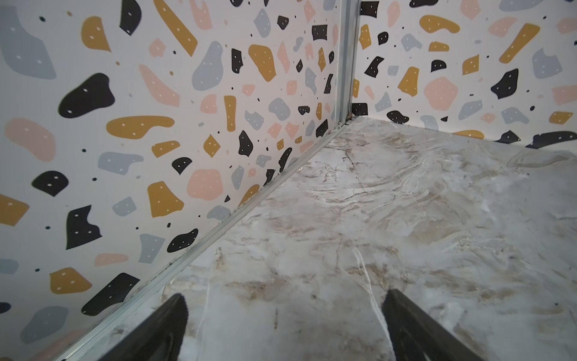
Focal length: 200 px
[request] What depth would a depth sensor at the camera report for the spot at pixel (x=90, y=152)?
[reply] 20.9cm.
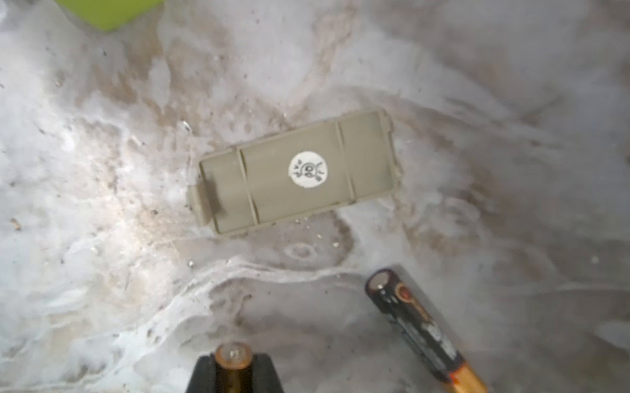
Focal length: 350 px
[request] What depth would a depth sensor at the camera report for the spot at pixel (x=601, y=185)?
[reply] 12.3cm.
